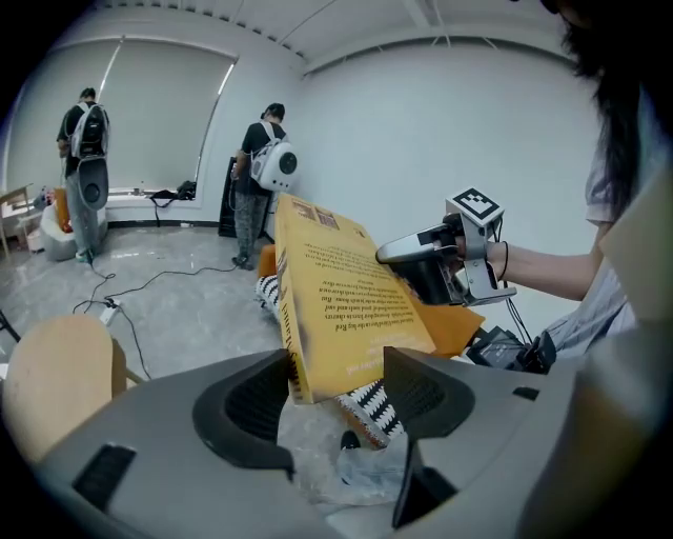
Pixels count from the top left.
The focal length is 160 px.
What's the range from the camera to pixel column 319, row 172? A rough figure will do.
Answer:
143 cm
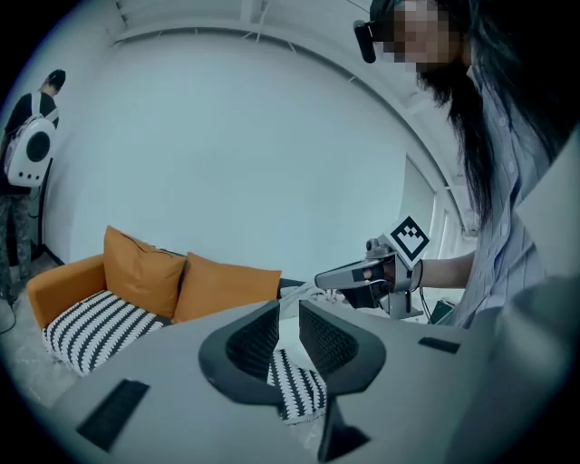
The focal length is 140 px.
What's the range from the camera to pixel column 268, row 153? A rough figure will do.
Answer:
77 cm
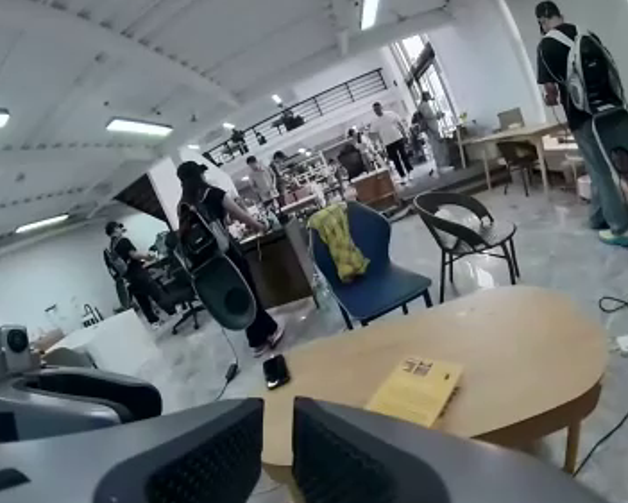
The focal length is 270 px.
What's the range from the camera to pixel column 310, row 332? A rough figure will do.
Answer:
195 cm
